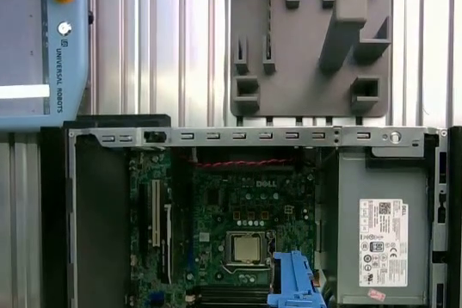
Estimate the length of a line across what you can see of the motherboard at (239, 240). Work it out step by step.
Actual size ≈ 24.1 cm
Edges: (130, 241), (314, 240)
Size in the image = √((314 - 130)² + (241 - 240)²) = 184 px
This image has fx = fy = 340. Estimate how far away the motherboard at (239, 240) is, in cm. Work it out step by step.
Distance = focal length × actual size / size in the image = 340 × 24.1 / 184 = 44.5 cm
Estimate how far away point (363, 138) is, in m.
0.284
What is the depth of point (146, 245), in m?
0.445
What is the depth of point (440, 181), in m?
0.288
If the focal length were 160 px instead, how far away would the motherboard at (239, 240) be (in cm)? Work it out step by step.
Distance = focal length × actual size / size in the image = 160 × 24.1 / 184 = 21.0 cm
